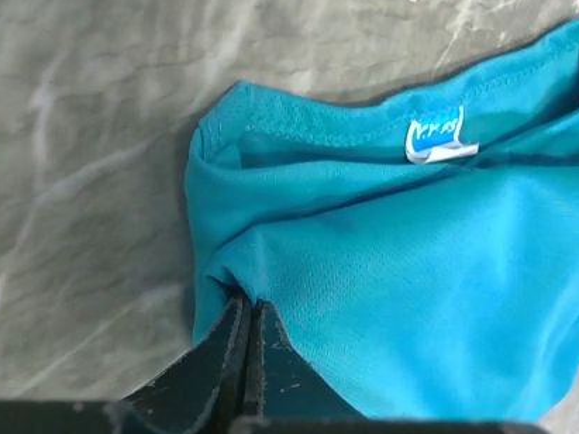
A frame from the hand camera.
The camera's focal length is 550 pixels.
### In this picture, the fabric @ (443, 290) is left of the gripper or right?
right

